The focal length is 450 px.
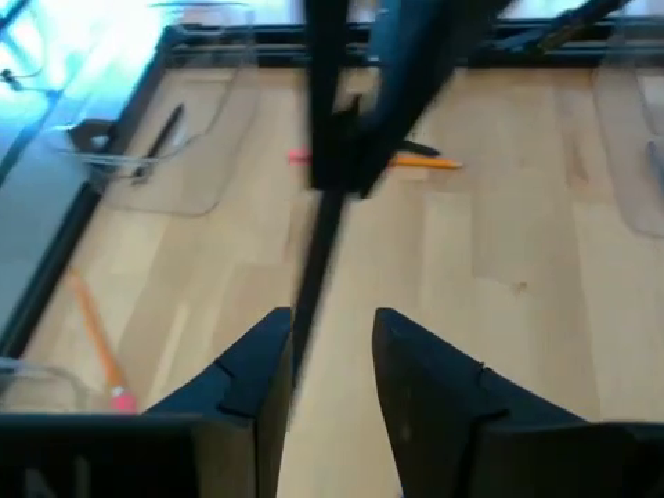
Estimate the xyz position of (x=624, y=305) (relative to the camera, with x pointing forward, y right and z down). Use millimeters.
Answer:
(414, 257, 50)

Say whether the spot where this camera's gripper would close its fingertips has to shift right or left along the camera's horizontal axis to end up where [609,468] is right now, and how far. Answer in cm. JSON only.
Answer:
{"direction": "right", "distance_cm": 2.2}

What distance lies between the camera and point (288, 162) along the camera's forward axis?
1.765ft

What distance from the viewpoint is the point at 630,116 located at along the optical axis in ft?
1.738

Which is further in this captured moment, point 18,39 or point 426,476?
point 18,39

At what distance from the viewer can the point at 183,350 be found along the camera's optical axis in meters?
0.419

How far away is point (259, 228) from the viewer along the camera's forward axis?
0.489 meters

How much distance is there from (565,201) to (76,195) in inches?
21.64

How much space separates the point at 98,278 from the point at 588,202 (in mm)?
520

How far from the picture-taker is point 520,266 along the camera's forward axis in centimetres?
44.1

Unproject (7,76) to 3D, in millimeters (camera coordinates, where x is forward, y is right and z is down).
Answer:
(2154, -1667, -887)

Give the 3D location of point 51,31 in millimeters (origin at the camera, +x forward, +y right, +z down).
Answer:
(2350, -1555, -1211)

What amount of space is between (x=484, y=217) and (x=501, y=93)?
19.4 centimetres

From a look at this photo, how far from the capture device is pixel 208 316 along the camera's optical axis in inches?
17.21

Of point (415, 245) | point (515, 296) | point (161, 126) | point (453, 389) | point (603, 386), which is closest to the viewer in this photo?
point (453, 389)

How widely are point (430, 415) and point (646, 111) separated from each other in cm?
59.7

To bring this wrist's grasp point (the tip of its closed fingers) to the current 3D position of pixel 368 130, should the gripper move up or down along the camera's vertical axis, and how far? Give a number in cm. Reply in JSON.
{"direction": "up", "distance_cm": 5.2}

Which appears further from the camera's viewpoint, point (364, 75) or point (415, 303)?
point (364, 75)

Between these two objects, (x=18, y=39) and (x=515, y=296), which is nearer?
(x=515, y=296)

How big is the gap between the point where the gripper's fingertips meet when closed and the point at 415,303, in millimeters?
329

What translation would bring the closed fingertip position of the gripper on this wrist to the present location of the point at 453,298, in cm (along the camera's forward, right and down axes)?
(32.0, 11.1, 2.6)

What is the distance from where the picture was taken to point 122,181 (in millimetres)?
541

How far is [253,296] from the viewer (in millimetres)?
445

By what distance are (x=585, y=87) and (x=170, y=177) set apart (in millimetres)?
516

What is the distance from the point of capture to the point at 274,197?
511mm

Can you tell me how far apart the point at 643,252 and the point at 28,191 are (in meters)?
1.986

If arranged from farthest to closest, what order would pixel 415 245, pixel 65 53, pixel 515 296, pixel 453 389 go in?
pixel 65 53 → pixel 415 245 → pixel 515 296 → pixel 453 389
